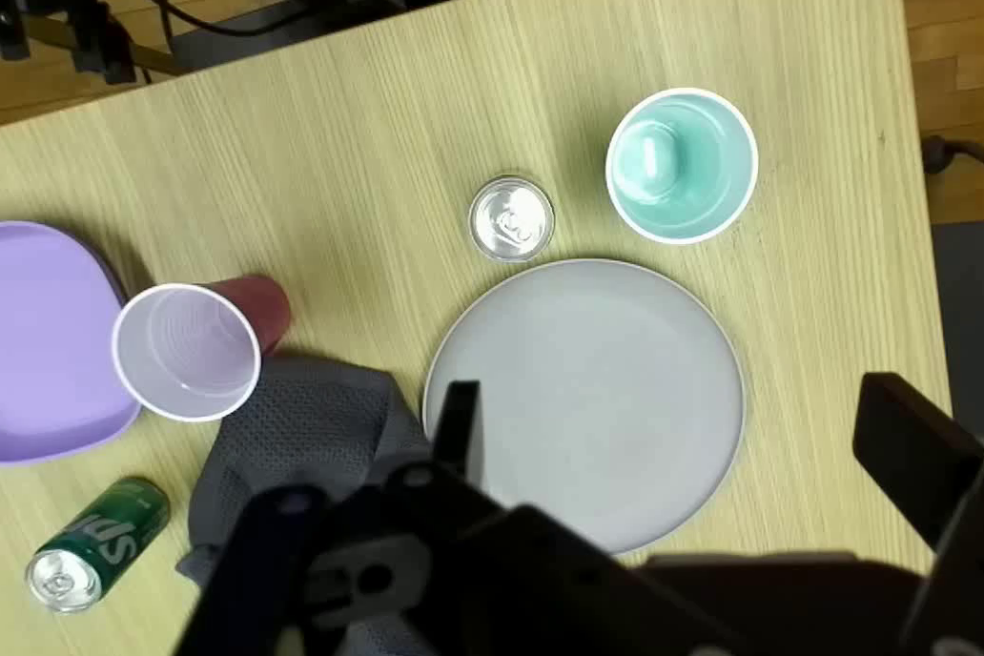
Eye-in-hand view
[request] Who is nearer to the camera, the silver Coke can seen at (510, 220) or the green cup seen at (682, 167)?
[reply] the silver Coke can
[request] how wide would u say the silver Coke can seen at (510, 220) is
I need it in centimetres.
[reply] 5.5 cm
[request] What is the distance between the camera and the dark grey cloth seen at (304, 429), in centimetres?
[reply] 55.0 cm
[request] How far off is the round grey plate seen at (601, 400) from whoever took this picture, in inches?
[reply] 23.0 in
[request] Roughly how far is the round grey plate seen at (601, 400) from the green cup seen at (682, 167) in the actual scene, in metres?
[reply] 0.199 m
